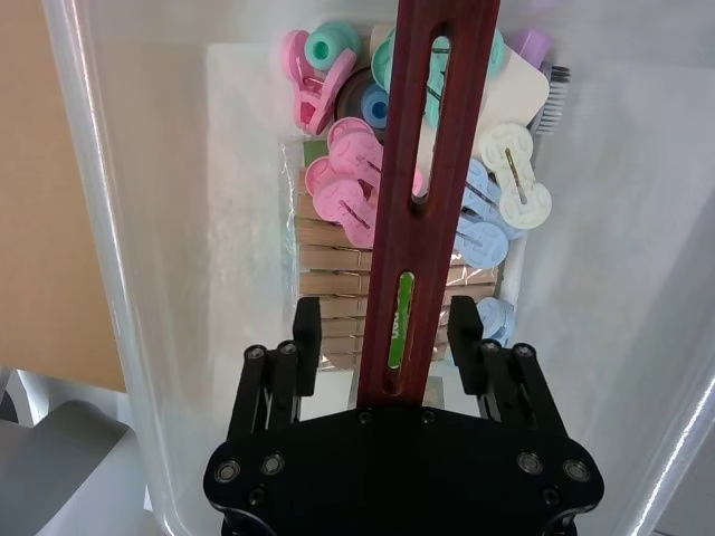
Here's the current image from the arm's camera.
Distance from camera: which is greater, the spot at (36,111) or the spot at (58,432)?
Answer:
The spot at (58,432)
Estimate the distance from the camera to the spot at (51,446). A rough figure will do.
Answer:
460 millimetres
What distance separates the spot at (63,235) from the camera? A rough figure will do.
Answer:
368 millimetres
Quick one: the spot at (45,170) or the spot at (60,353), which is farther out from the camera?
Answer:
The spot at (60,353)
